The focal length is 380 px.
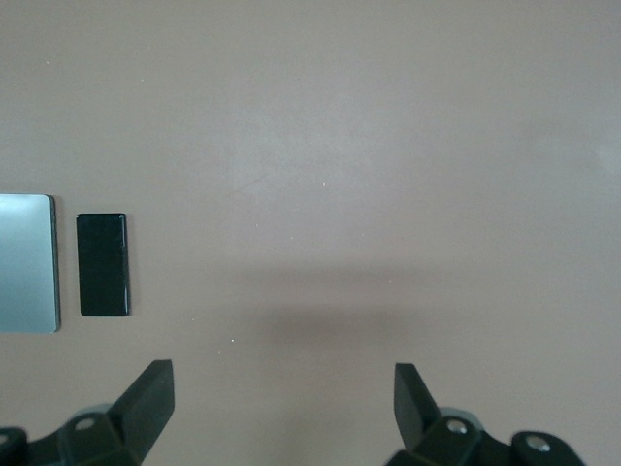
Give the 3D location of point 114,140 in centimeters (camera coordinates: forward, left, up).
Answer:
(55.2, 29.4, 13.9)

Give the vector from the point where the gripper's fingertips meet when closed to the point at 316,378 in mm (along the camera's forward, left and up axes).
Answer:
(415, -17, -162)

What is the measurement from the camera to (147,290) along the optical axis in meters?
0.571

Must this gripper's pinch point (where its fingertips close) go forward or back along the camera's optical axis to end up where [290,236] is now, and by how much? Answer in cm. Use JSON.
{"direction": "forward", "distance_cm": 40.1}

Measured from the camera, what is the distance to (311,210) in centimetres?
56.2

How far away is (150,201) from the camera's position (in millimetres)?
559

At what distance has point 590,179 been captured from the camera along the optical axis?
55.1 centimetres

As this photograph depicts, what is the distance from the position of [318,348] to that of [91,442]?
1.627 feet

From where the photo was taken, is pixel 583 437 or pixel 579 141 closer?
pixel 579 141

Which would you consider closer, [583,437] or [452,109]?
[452,109]

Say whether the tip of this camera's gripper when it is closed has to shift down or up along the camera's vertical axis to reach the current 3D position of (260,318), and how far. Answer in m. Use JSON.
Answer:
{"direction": "down", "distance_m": 0.069}

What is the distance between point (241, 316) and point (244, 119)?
11.59 inches

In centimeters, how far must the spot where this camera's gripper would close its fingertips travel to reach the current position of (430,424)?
7.0

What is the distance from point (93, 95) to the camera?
0.546 metres

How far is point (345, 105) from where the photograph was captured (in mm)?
545

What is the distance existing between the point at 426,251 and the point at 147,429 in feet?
1.620

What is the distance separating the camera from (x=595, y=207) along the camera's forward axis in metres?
0.555

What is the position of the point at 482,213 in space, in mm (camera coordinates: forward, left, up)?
(557, -253, 32)

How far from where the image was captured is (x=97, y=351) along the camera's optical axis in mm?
579

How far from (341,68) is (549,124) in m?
0.316

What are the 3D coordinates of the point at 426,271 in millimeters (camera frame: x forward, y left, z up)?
(566, -171, -56)

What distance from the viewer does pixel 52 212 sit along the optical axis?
55.7 cm

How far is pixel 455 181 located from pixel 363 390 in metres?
0.349

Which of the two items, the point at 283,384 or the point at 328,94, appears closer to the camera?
the point at 328,94

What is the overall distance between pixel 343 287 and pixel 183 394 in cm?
30.0
